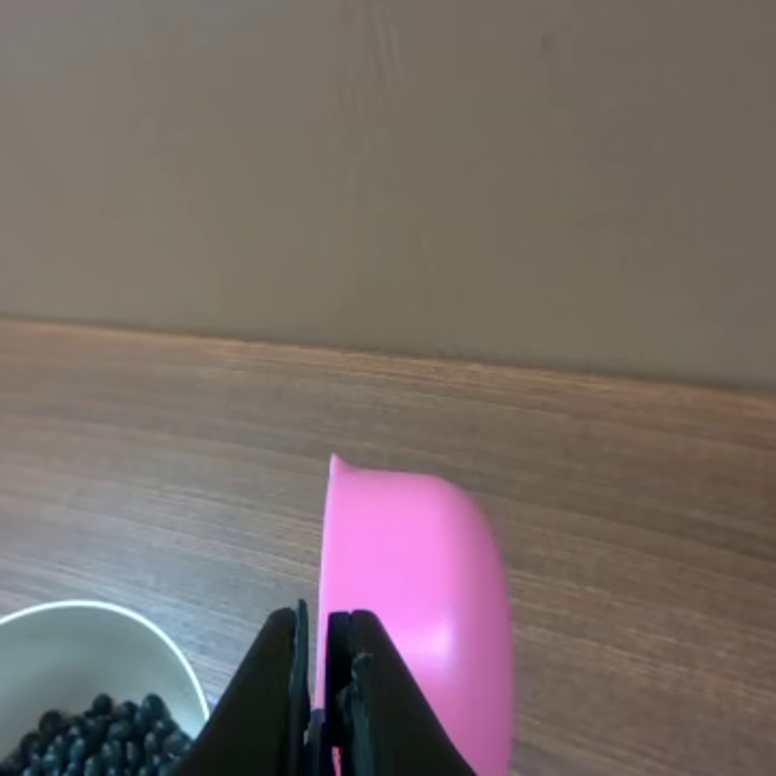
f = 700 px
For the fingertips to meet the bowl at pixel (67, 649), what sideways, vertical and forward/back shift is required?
It's 11.6cm left, 16.4cm down and 16.1cm forward.
